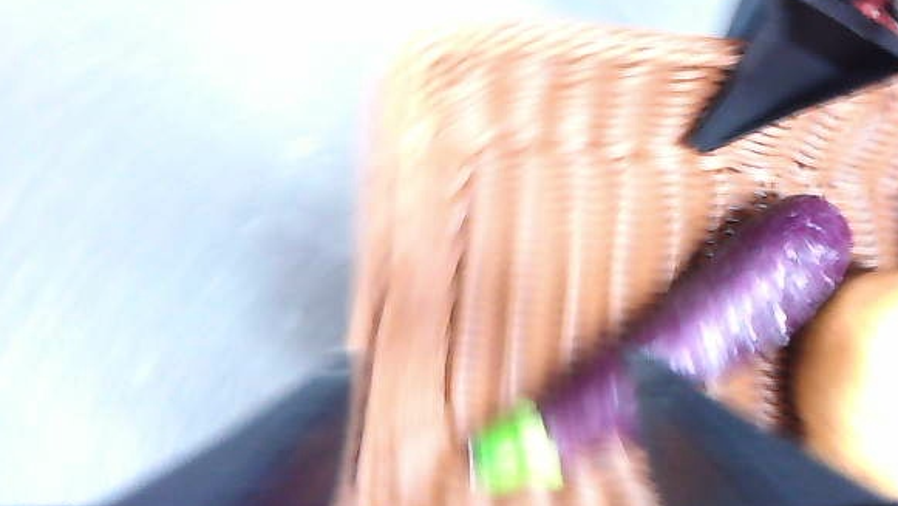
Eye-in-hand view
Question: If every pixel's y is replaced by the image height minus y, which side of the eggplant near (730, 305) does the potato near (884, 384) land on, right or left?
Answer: Right

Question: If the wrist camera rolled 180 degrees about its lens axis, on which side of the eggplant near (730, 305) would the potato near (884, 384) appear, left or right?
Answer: Left

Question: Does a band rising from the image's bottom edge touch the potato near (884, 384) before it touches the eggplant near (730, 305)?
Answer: Yes

